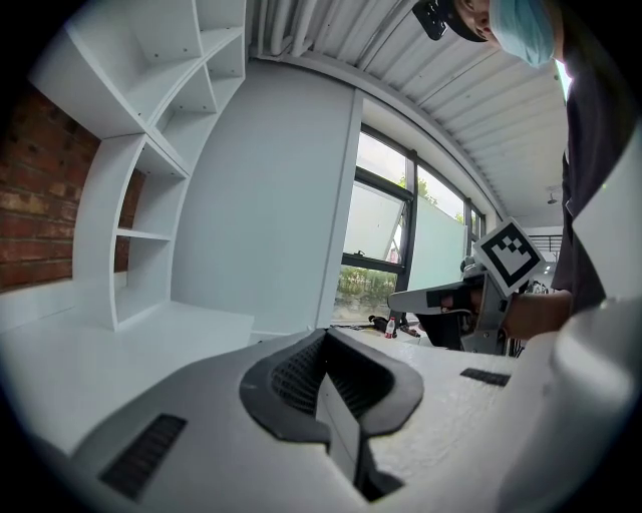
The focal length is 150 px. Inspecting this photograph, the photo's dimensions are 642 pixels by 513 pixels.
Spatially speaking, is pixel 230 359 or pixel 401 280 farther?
pixel 401 280

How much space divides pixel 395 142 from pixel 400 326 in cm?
231.5

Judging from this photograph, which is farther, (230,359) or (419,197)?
(419,197)

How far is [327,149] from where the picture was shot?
3.230 ft

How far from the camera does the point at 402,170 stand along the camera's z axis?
5.444 ft

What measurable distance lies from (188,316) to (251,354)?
1.930 ft

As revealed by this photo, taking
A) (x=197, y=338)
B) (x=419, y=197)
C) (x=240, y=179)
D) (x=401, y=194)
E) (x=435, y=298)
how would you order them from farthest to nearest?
(x=419, y=197) > (x=401, y=194) > (x=240, y=179) > (x=197, y=338) > (x=435, y=298)

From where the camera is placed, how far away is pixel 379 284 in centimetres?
162.0

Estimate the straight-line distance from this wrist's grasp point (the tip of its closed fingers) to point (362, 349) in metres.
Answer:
0.037

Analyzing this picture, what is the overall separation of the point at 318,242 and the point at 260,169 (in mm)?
601

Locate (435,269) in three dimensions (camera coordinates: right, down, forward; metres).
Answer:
(1.632, 0.187, 1.896)

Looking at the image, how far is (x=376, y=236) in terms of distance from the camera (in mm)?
1518

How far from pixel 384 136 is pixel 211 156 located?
6.130 feet

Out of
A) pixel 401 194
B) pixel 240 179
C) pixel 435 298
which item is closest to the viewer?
pixel 435 298

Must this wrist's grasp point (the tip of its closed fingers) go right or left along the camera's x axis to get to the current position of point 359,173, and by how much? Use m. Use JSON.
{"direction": "right", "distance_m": 0.351}

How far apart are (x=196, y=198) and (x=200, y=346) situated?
82.6 centimetres

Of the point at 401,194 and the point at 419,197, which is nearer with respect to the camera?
the point at 401,194

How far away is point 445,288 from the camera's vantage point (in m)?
0.135

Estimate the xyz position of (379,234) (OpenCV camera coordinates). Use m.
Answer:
(0.597, -0.223, 1.530)

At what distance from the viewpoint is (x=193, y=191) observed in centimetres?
70.4

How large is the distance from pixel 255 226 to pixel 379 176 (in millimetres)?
1334

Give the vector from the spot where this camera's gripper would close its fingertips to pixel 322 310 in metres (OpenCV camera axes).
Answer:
(-0.011, 0.313, 0.882)

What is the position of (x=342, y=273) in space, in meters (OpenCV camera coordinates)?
(0.192, 0.166, 1.464)

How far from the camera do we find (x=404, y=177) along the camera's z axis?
1.670 m

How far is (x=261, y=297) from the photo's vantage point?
0.868m

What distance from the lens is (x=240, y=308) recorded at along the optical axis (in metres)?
0.826

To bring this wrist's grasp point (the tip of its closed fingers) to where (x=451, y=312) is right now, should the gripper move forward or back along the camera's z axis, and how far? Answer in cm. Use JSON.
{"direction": "forward", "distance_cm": 2.0}
